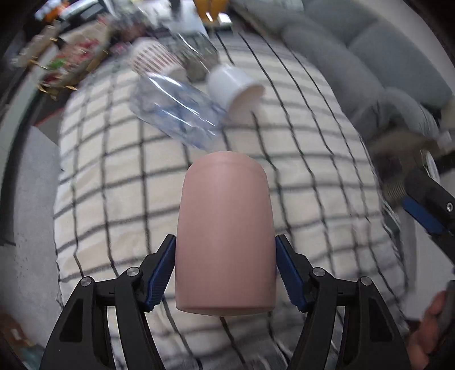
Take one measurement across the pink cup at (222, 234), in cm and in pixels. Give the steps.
Physical size ≈ 6.2 cm
Edge pixels: (176, 234), (274, 234)
Size in the image = 274 − 176 = 98 px
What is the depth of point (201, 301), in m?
0.074
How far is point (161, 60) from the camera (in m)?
0.196
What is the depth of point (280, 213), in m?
0.213
